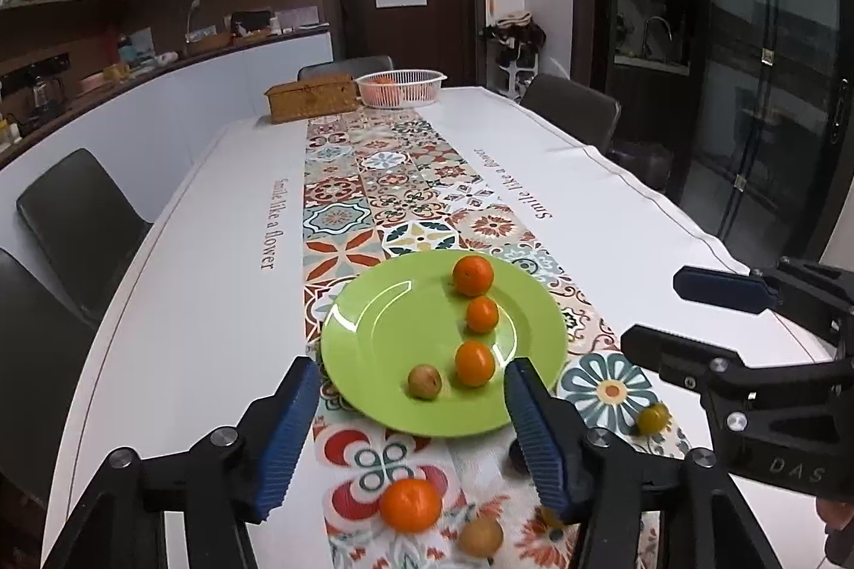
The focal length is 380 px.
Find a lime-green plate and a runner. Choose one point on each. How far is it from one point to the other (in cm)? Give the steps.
Lime-green plate: at (392, 318), depth ≈ 36.3 cm
Runner: at (355, 195), depth ≈ 58.6 cm
Gap in the image plane ≈ 17.8 cm
Depth gap = 58.6 - 36.3 = 22.3 cm
Distance = √(gap in the image plane² + depth gap²) = √(17.8² + 22.3²) = 28.5 cm
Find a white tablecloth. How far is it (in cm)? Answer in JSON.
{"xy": [201, 281], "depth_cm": 43.6}
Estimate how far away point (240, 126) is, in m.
1.032
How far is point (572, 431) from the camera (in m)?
0.084
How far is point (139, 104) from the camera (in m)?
1.197
